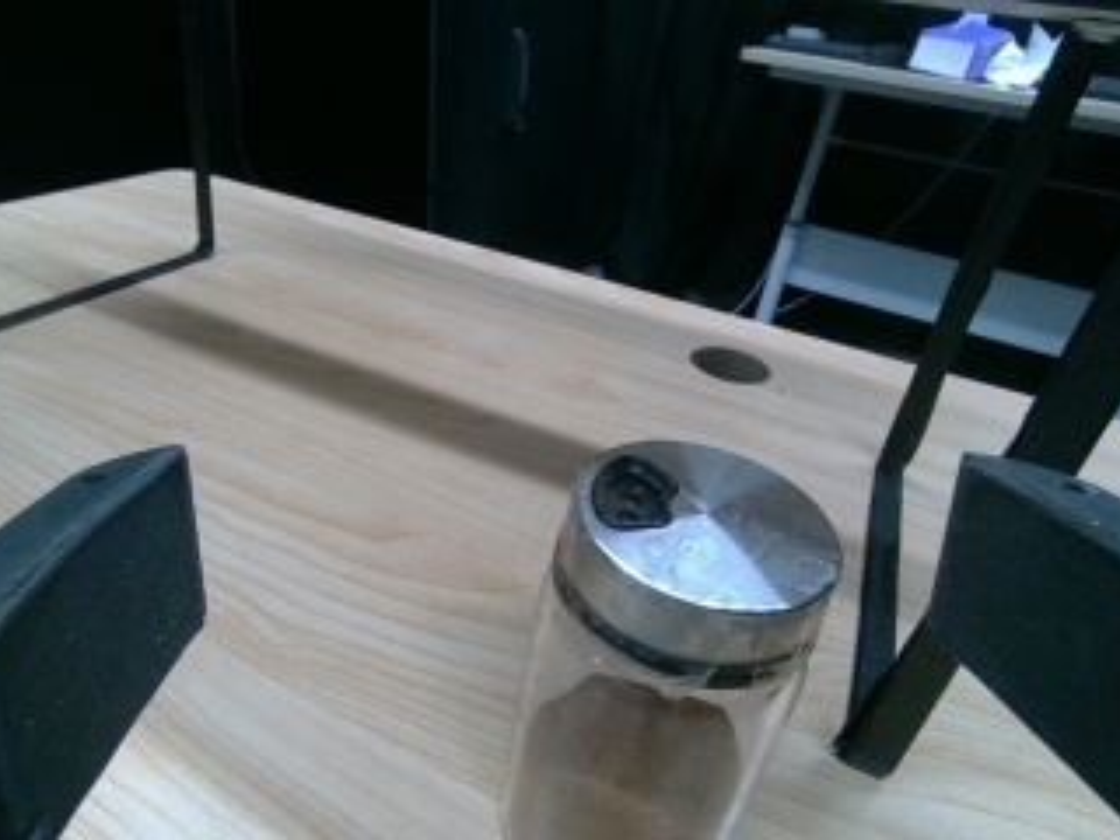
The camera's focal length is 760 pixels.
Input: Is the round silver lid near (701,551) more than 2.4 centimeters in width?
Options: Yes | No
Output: Yes
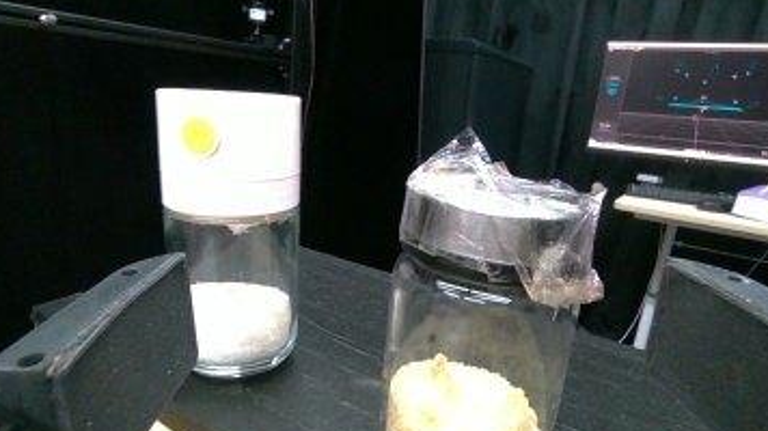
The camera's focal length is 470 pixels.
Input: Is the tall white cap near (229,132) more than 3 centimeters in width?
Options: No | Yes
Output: Yes
